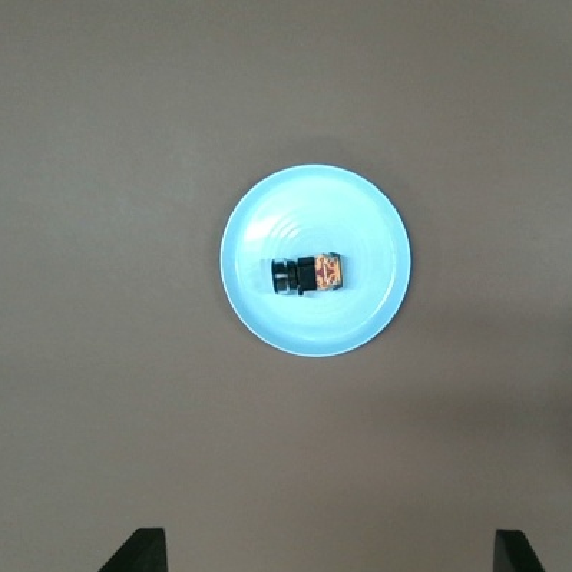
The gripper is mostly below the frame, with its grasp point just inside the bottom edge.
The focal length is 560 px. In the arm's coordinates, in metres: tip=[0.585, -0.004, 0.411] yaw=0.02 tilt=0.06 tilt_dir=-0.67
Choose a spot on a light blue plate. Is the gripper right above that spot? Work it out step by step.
Light blue plate: at (308, 208)
Going straight down, the gripper lands at: (338, 360)
Gap right in the picture ≈ -0.024 m
Gap up in the picture ≈ 0.154 m
Picture right, in the arm's axes = (cos(yaw), sin(yaw)) = (cos(0.02), sin(0.02)) = (1.000, 0.020)
Picture up, in the arm's axes = (-sin(yaw), cos(yaw)) = (-0.020, 1.000)
Move = gap right × picture right + gap up × picture up = -0.024 × (1.000, 0.020) + 0.154 × (-0.020, 1.000) = (-0.027, 0.154) m
Goal = tip + move = (0.585, -0.004) + (-0.027, 0.154) = (0.558, 0.150) m
Distance to move = √((-0.027)² + 0.154²) = 0.156 m
Lined up (within 0.02 m)? 0.156 ≥ 0.02, so no
